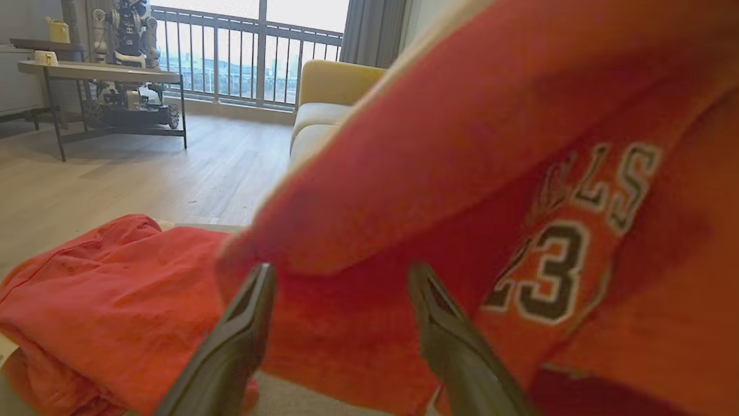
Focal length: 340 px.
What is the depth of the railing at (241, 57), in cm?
298.3
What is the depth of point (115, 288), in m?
0.253
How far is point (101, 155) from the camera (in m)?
1.774
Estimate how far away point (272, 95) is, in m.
3.273
